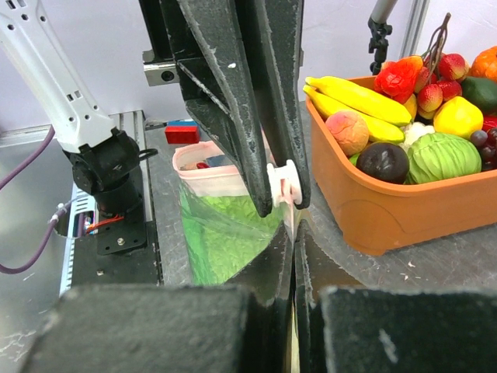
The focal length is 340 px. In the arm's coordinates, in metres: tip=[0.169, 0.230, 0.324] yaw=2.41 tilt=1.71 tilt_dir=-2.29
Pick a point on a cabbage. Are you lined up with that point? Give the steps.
Cabbage: at (443, 155)
Where the gripper would land if lowered straight down: (294, 225)
Offset right in the picture ≈ 0.181 m
Offset up in the picture ≈ 0.225 m
Picture right, in the arm's axes = (cos(yaw), sin(yaw)) = (cos(2.41), sin(2.41)) = (-0.744, 0.668)
Picture up, in the arm's axes = (-sin(yaw), cos(yaw)) = (-0.668, -0.744)
Move = offset right × picture right + offset up × picture up = 0.181 × (-0.744, 0.668) + 0.225 × (-0.668, -0.744) = (-0.285, -0.046) m
Target = tip + move = (0.169, 0.230) + (-0.285, -0.046) = (-0.116, 0.184) m
Length of the move = √((-0.285)² + (-0.046)²) = 0.289 m
Lined up (within 0.02 m)? 0.289 ≥ 0.02, so no
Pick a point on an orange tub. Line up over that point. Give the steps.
Orange tub: at (390, 215)
Where the gripper would land if lowered straight down: (294, 225)
Offset right in the picture ≈ 0.127 m
Offset up in the picture ≈ 0.194 m
Picture right, in the arm's axes = (cos(yaw), sin(yaw)) = (cos(2.41), sin(2.41)) = (-0.744, 0.668)
Picture up, in the arm's axes = (-sin(yaw), cos(yaw)) = (-0.668, -0.744)
Move = offset right × picture right + offset up × picture up = 0.127 × (-0.744, 0.668) + 0.194 × (-0.668, -0.744) = (-0.224, -0.059) m
Target = tip + move = (0.169, 0.230) + (-0.224, -0.059) = (-0.055, 0.171) m
Length of the move = √((-0.224)² + (-0.059)²) = 0.232 m
Lined up already (within 0.02 m)? 0.232 ≥ 0.02, so no
